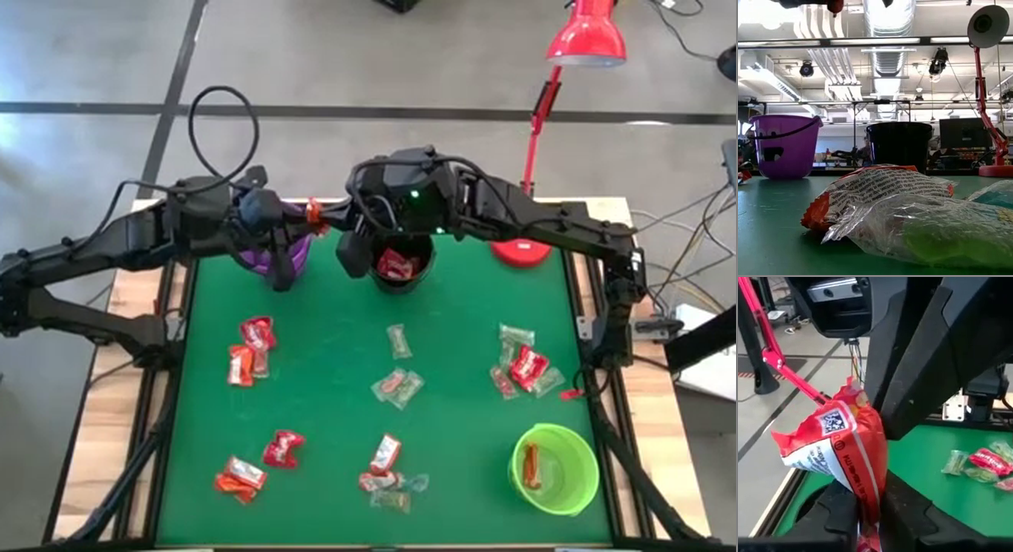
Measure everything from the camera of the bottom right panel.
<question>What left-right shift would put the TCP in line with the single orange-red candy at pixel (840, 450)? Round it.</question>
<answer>Roughly 1 centimeter to the left for the single orange-red candy at pixel (840, 450).</answer>
